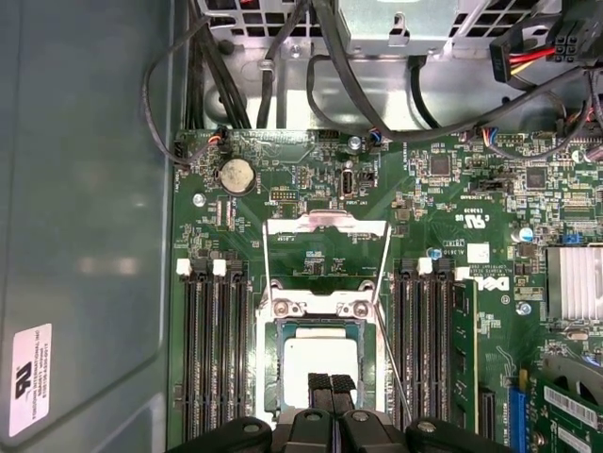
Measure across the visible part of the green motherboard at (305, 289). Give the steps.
True span ≈ 22.6 cm
Edges: (171, 287), (550, 293)
Apparent span = √((550 - 171)² + (293 - 287)²) = 379 px
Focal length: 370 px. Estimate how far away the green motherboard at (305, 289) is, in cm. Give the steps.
Distance from the camera = focal length · true span / apparent span = 370 · 22.6 / 379 = 22.1 cm
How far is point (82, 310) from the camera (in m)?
0.142
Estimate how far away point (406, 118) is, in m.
0.242
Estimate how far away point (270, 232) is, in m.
0.222
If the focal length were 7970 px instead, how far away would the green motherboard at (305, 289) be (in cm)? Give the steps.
Distance from the camera = focal length · true span / apparent span = 7970 · 22.6 / 379 = 475.3 cm
